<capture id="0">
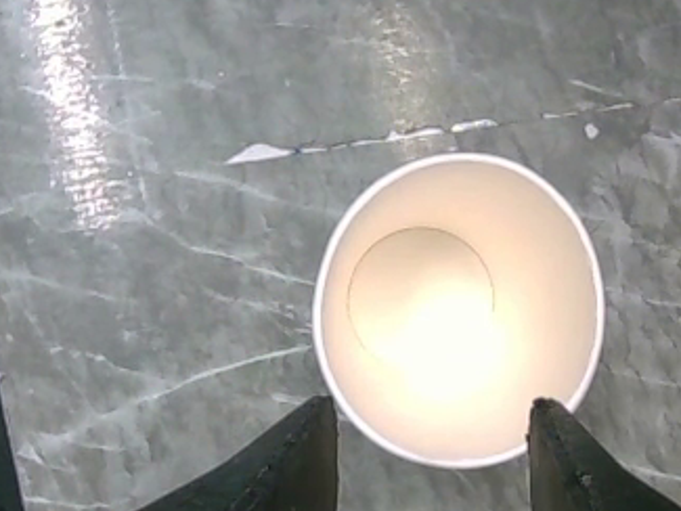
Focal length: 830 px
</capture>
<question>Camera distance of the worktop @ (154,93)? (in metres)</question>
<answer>0.345m</answer>
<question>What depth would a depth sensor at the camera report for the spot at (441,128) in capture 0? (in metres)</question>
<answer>0.347m</answer>
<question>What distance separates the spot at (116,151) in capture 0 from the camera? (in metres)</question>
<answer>0.344m</answer>
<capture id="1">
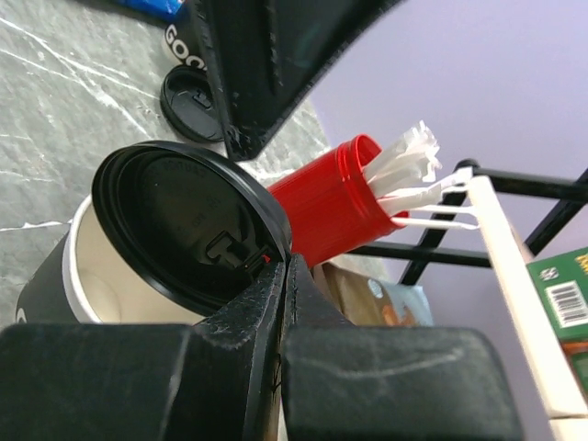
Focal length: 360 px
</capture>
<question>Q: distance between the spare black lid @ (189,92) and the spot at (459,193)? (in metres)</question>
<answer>0.318m</answer>
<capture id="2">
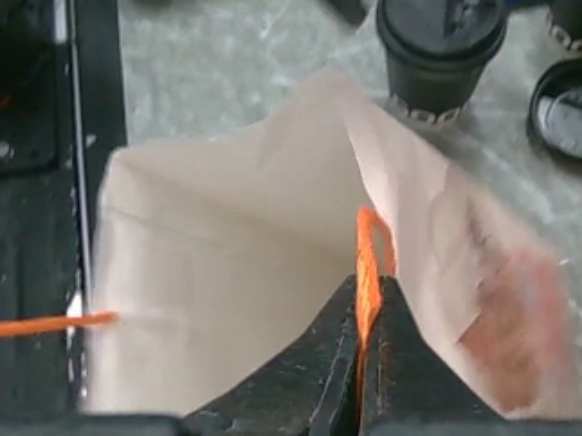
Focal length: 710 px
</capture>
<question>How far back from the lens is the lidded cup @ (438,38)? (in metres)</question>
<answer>0.454m</answer>
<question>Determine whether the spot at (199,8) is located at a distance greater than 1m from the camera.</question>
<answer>no</answer>
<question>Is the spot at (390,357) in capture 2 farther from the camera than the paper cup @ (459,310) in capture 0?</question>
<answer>no</answer>
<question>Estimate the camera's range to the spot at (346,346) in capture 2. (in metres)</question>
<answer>0.104m</answer>
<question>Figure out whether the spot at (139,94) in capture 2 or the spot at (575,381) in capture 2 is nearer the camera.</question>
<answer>the spot at (575,381) in capture 2</answer>
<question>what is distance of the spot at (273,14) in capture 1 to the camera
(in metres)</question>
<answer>0.124m</answer>
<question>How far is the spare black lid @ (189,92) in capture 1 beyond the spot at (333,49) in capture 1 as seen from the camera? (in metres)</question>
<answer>0.264m</answer>
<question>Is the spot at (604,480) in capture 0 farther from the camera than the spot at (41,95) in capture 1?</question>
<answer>no</answer>
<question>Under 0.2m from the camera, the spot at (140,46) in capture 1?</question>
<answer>no</answer>
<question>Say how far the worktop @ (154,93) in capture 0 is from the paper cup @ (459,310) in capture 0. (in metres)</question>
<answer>0.150m</answer>
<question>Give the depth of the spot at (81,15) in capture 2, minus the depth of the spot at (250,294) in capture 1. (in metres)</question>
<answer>0.530m</answer>
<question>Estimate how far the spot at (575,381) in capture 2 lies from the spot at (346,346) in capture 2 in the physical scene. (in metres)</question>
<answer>0.422m</answer>
